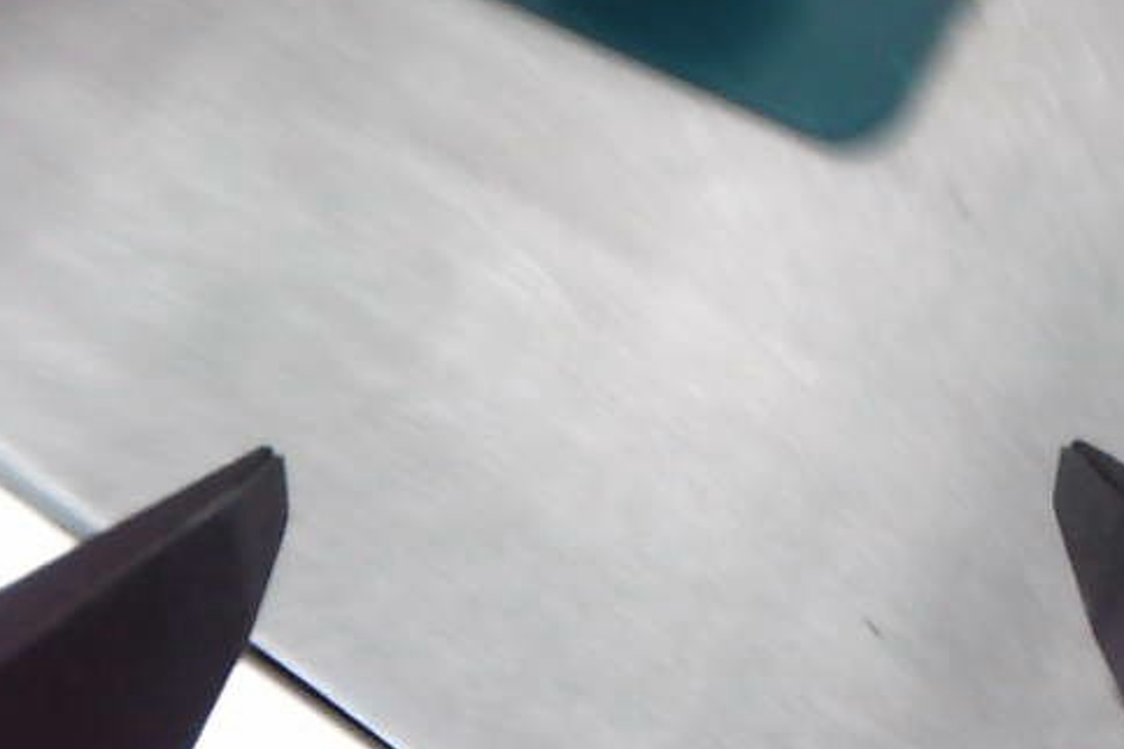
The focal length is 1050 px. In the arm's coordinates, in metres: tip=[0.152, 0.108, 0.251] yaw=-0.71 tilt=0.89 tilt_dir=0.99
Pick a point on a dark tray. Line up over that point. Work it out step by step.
Dark tray: at (808, 26)
Spot straight below the gripper: (788, 688)
Gap right in the picture ≈ 0.020 m
Gap up in the picture ≈ 0.243 m
Picture right, in the arm's axes = (cos(yaw), sin(yaw)) = (cos(-0.71), sin(-0.71)) = (0.758, -0.652)
Picture up, in the arm's axes = (-sin(yaw), cos(yaw)) = (0.652, 0.758)
Move = gap right * picture right + gap up * picture up = 0.020 * (0.758, -0.652) + 0.243 * (0.652, 0.758) = (0.174, 0.171) m
Target = tip + move = (0.152, 0.108) + (0.174, 0.171) = (0.326, 0.279) m
Distance to move = sqrt(0.174^2 + 0.171^2) = 0.244 m
Lined up to begin with (within 0.02 m)? 0.244 >= 0.02, so no
